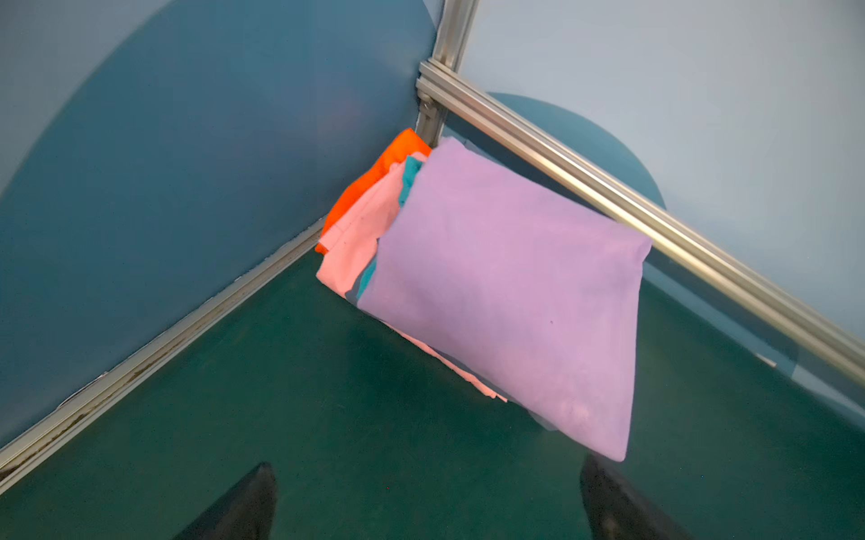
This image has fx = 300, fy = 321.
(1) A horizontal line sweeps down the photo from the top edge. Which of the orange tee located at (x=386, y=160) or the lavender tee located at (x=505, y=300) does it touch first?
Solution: the orange tee
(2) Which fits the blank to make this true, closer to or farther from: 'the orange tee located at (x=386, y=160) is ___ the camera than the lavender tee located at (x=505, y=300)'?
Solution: farther from
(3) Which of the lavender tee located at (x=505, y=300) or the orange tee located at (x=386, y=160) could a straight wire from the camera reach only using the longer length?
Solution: the orange tee
